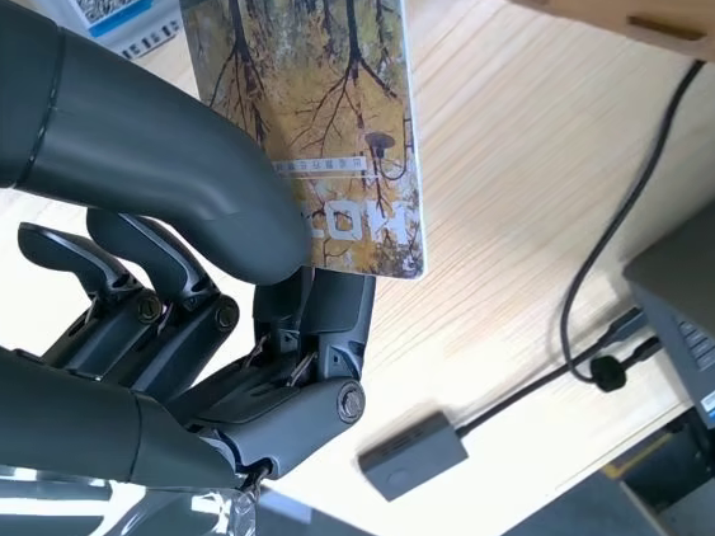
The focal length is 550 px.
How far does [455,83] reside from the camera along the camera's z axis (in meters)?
0.264

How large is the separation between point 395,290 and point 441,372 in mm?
86

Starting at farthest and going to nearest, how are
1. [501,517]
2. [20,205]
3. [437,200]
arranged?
[501,517] → [437,200] → [20,205]

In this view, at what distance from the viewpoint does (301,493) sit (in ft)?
1.305

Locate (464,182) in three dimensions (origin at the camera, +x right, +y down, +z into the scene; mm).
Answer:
(55, -45, 296)

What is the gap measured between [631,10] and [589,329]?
28.1 cm

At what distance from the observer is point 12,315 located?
0.260 meters

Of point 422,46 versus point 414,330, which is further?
point 414,330

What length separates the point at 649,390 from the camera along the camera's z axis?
1.573 ft

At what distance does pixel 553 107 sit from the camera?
28.9 centimetres

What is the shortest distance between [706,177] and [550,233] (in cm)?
10.2

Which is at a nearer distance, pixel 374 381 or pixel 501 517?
pixel 374 381

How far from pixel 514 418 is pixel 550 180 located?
8.03 inches

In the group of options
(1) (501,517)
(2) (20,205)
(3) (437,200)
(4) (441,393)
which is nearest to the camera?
(2) (20,205)

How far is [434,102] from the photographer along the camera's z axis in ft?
0.872

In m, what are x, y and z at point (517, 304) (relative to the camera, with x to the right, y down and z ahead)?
(0.102, 0.024, 0.363)

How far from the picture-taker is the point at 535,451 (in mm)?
471

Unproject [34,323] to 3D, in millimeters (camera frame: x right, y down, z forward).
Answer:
(-167, 28, 267)

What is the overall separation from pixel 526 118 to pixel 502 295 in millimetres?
114

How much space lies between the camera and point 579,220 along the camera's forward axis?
0.339 meters

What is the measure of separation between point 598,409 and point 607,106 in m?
0.273

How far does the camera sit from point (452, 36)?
251mm
